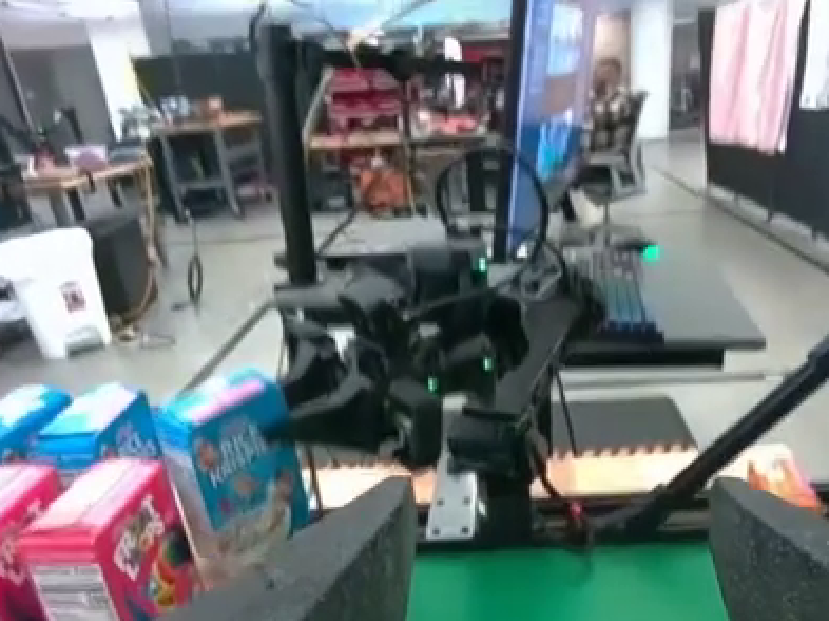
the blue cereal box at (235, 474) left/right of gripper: Left
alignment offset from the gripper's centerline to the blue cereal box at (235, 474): Left: 18.7cm / down: 15.3cm
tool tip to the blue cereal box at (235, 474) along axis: 30.6cm
